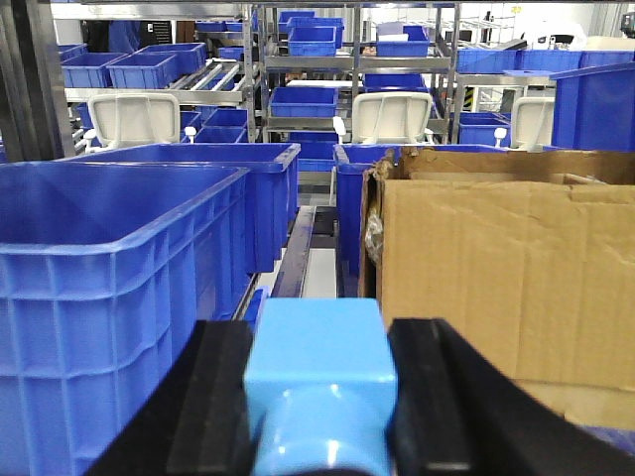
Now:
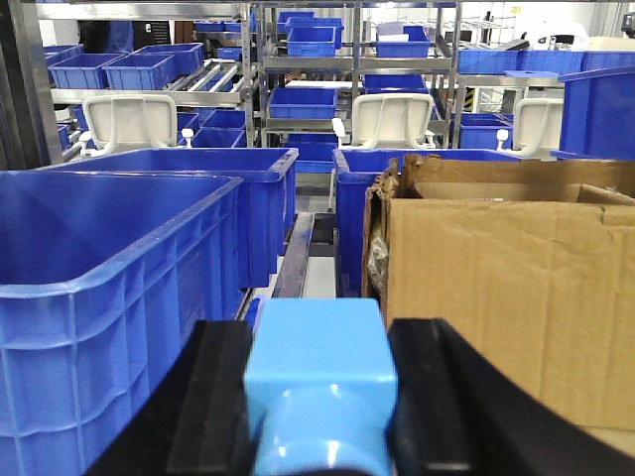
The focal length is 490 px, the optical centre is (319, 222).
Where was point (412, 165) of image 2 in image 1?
[407, 156]
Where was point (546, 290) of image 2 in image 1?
[522, 260]
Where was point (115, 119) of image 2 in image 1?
[119, 117]
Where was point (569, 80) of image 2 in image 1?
[559, 78]
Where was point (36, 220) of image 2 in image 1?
[55, 208]
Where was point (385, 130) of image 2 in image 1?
[385, 128]
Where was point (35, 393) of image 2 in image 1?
[79, 339]
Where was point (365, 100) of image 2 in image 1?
[365, 99]
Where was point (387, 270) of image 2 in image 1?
[382, 243]
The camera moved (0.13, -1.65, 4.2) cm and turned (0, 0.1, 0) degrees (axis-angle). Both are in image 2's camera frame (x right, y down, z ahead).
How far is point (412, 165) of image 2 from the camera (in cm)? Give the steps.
In image 1: (407, 156)
Lens distortion: small
Without the rotation = (407, 156) rotated by (0, -0.1, 0) degrees = (406, 156)
Disparity in y = 156 - 165 = -9 px, too small to triangulate
Depth by eye: about 61.0 cm
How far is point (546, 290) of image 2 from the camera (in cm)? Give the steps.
In image 1: (522, 260)
Lens distortion: small
Without the rotation = (522, 260) rotated by (0, -0.1, 0) degrees = (521, 260)
Disparity in y = 260 - 290 = -30 px
Pixels from centre = 260 - 222 = 38 px
Depth = (focal length * move down - pixels from centre * move ahead) / disparity = (490 * (-1.65) - 38 * 4.2) / (-30) = (-808.5 - 159.6) / (-30) = -968.1 / (-30) = 32.3 cm
